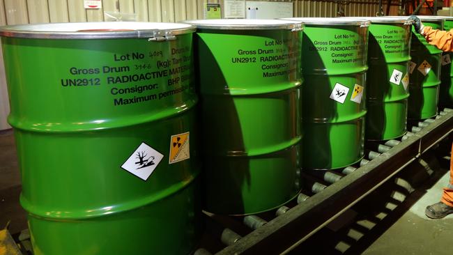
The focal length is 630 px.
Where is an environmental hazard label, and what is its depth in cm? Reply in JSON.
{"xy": [143, 161], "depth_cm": 210.6}
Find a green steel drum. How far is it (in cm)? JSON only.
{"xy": [249, 113], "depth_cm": 246.9}
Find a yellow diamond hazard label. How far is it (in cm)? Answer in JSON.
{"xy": [179, 148], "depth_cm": 222.8}
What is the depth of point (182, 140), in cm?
224.2
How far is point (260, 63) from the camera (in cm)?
241.1
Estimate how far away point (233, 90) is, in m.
2.43
